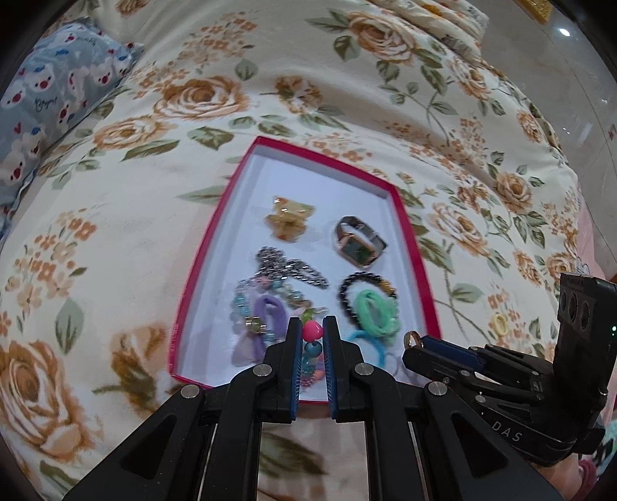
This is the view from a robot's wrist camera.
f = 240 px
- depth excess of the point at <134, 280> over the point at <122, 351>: 3.6 centimeters
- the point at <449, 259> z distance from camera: 30.9 centimeters
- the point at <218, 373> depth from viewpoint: 13.8 centimeters
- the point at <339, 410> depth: 6.5 centimeters
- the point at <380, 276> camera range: 24.4 centimeters
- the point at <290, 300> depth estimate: 18.8 centimeters
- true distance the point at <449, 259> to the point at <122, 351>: 39.2 centimeters
